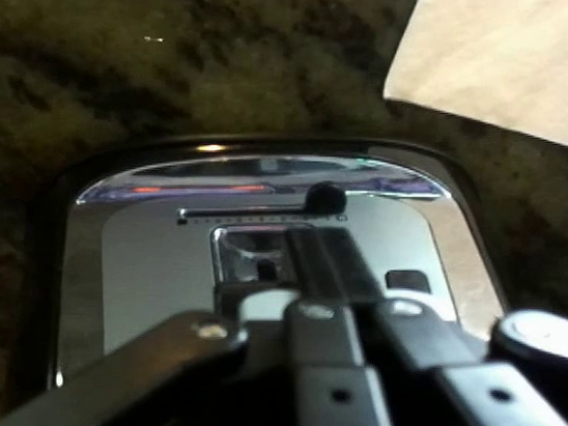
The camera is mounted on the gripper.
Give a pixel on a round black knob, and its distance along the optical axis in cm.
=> 324,198, 25.6 cm
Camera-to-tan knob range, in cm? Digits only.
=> not found
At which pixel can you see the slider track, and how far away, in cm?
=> 247,213, 25.4 cm
